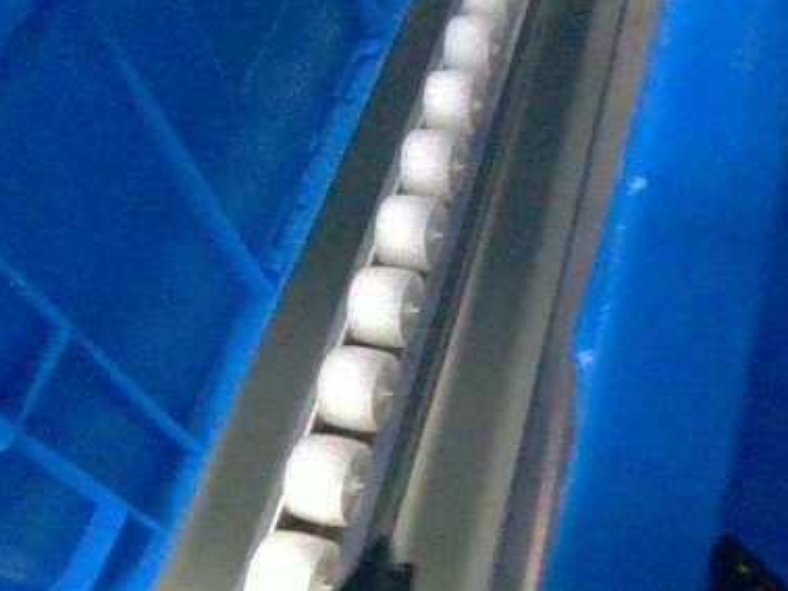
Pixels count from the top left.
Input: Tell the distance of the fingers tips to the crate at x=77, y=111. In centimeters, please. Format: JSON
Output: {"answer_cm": 19}
